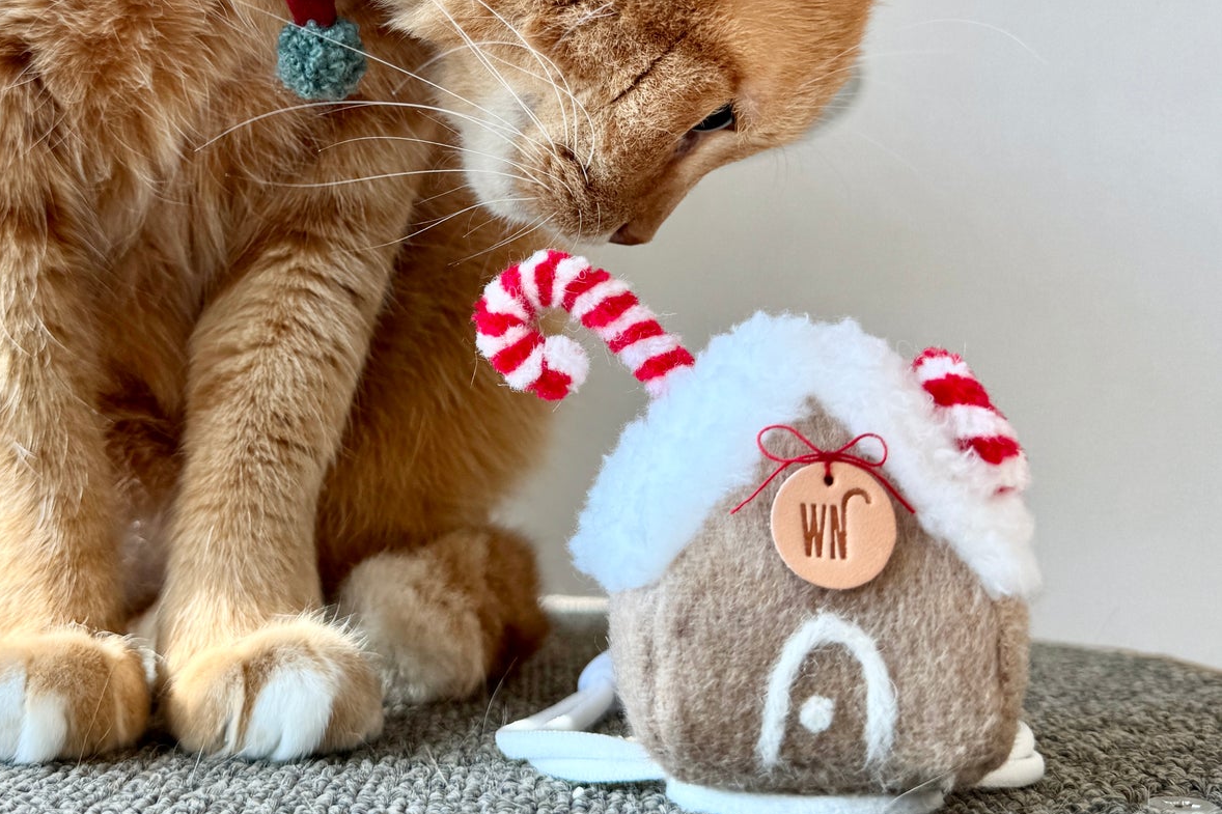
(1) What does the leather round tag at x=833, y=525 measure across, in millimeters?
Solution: 23 mm or so.
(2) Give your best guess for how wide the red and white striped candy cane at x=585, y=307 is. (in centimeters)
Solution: It's about 2.8 cm across.
